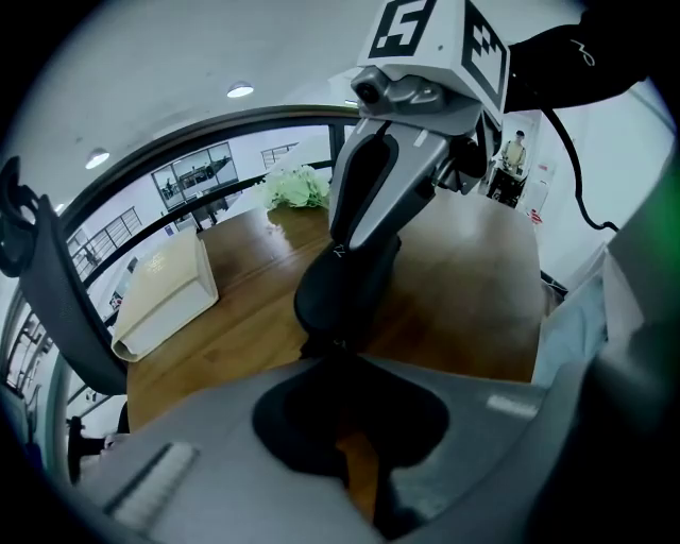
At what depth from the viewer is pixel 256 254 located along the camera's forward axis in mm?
231

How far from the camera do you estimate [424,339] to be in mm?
128

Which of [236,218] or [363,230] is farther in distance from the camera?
[236,218]

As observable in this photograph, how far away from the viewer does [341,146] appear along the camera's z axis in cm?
58.8

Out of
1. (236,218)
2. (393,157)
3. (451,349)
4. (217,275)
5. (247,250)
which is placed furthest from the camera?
(236,218)

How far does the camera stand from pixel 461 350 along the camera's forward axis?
4.54 inches

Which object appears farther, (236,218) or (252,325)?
(236,218)

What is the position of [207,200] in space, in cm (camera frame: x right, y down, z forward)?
(-42.6, -23.3, 39.3)

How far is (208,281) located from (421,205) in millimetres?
249

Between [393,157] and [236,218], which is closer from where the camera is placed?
[393,157]

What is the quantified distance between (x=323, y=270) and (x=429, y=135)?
0.400 feet

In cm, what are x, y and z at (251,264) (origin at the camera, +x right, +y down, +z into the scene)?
(-13.3, -1.4, 21.5)

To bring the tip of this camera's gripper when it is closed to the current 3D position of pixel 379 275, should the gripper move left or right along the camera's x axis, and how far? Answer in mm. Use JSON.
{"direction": "right", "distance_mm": 26}

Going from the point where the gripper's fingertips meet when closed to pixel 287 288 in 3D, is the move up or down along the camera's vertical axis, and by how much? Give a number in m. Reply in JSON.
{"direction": "up", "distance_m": 0.036}

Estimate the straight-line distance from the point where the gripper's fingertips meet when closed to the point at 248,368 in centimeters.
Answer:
9.3

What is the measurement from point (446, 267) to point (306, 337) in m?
0.190

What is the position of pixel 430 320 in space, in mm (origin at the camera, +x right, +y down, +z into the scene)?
(86, 45, 140)

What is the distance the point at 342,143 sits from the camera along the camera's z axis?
584mm

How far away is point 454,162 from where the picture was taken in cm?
8.8

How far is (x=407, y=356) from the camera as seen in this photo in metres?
0.119

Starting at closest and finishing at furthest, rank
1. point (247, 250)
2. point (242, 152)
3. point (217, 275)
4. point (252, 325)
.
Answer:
point (252, 325) < point (217, 275) < point (247, 250) < point (242, 152)

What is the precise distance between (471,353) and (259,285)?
0.774ft

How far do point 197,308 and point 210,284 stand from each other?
0.135 feet

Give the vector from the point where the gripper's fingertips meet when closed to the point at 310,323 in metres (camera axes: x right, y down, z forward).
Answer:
(-0.033, -0.014, 0.011)

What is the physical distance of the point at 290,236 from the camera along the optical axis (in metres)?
0.263

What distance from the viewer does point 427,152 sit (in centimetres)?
7.1

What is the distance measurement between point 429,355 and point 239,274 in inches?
9.52
